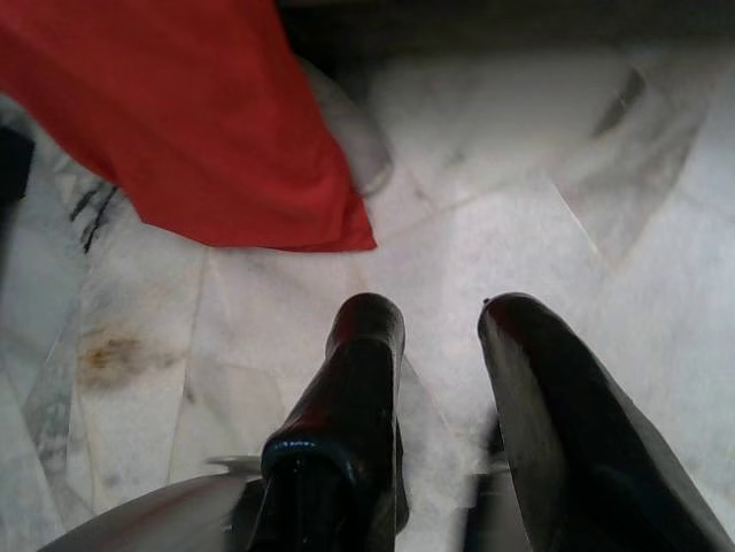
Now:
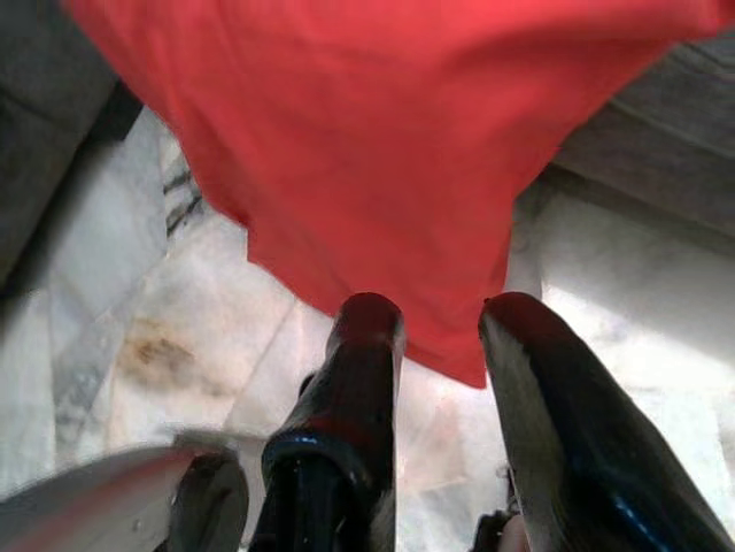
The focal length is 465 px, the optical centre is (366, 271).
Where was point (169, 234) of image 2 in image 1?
[86, 251]
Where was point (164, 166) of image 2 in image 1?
[65, 199]
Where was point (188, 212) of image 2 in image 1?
[97, 225]
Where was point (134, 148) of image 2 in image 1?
[35, 197]
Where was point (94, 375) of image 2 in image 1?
[62, 401]
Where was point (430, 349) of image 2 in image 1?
[289, 203]
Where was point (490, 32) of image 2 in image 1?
out of view
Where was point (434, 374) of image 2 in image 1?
[334, 255]
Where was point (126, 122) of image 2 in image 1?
[20, 176]
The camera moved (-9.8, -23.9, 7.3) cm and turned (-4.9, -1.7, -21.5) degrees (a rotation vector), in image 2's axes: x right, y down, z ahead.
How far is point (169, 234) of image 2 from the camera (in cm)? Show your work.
Match in image 1: (86, 251)
Lens distortion: small
Corrected for the turn = (86, 251) rotated by (4.9, 1.7, 21.5) degrees = (134, 113)
Parallax in y = 113 - 234 = -121 px
Pixels from centre = 113 - 271 = -158 px
Depth = (focal length × move down - pixels from centre × move ahead) / parallax = (465 × (-23.9) - (-158) × 7.3) / (-121) = (-11113.5 - (-1153.4)) / (-121) = -9960.1 / (-121) = 82.3 cm
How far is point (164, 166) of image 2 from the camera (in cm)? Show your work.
Match in image 1: (65, 199)
Lens distortion: small
Corrected for the turn = (65, 199) rotated by (4.9, 1.7, 21.5) degrees = (131, 55)
Parallax in y = 55 - 166 = -111 px
Pixels from centre = 55 - 271 = -216 px
Depth = (focal length × move down - pixels from centre × move ahead) / parallax = (465 × (-23.9) - (-216) × 7.3) / (-111) = (-11113.5 - (-1576.8)) / (-111) = -9536.7 / (-111) = 85.9 cm
